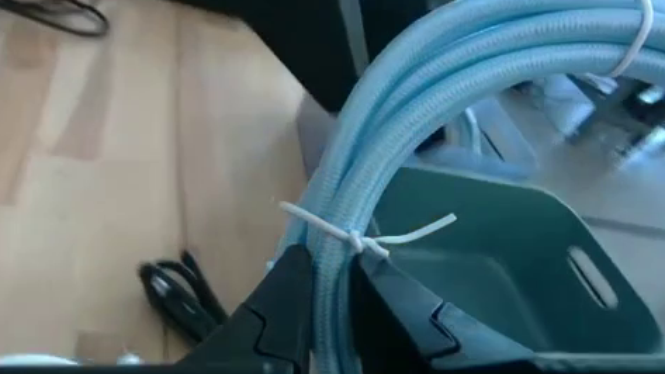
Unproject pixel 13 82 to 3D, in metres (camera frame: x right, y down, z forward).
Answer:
(-0.239, -0.079, 0.326)

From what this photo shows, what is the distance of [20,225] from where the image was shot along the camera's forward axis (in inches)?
9.95

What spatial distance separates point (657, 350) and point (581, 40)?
0.30m

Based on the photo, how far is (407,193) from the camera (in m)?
0.34

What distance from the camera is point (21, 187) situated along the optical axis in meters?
0.27

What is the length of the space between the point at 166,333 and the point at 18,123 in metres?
0.19

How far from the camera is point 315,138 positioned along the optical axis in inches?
15.43

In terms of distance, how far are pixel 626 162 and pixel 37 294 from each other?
359.2 cm

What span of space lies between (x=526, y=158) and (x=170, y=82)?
1.067ft

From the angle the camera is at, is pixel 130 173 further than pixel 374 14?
Yes

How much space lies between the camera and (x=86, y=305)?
0.24m

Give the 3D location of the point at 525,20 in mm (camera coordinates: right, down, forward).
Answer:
(39, -34, 98)

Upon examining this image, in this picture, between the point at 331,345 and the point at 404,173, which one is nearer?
the point at 331,345

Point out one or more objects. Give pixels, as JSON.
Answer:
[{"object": "white zip tie", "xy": [339, 229]}]

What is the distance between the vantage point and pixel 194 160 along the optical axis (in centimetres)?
35.2

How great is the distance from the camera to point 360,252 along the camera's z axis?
99 mm

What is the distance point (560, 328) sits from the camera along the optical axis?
370mm

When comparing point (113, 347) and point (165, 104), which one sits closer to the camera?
point (113, 347)
